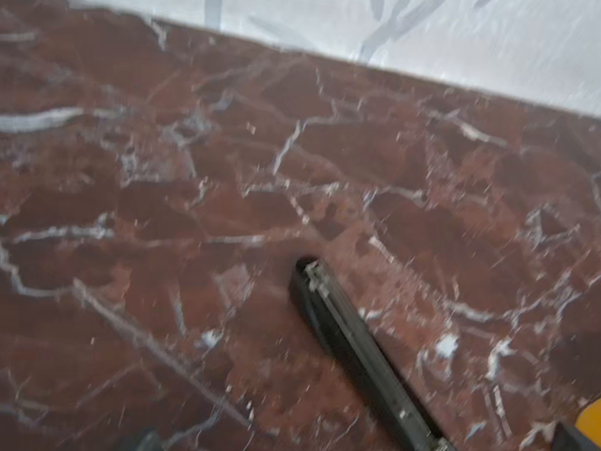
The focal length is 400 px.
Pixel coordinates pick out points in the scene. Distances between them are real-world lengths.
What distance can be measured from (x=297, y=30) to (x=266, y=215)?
0.30m

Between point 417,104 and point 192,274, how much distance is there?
0.35m

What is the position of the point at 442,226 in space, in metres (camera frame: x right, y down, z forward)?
(0.139, 0.001, 0.374)

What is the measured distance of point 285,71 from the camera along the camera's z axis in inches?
18.47

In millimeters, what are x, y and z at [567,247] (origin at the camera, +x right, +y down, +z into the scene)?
(289, 22, 394)

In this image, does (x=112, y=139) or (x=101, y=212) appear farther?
(x=112, y=139)

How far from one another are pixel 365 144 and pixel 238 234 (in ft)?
0.59

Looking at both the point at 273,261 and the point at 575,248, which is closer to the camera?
the point at 273,261

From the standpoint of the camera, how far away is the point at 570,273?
373mm

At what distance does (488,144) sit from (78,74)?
448 mm

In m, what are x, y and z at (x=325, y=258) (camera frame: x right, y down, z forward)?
(0.022, 0.025, 0.323)

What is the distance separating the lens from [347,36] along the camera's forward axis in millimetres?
538

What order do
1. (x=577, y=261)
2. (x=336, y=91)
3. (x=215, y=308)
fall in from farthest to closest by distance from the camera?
(x=336, y=91)
(x=577, y=261)
(x=215, y=308)

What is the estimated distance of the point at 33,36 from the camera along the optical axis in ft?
1.34

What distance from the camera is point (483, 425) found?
265 mm

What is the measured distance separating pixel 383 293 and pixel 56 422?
0.705ft

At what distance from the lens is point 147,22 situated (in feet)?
1.52

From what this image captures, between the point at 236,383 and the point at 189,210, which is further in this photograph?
the point at 189,210

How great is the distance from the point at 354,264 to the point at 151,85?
25.4 centimetres

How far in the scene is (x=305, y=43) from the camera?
529mm

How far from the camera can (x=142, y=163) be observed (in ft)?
1.12

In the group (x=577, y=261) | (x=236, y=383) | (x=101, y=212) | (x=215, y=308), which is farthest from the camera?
(x=577, y=261)

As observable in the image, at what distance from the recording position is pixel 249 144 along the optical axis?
384 millimetres
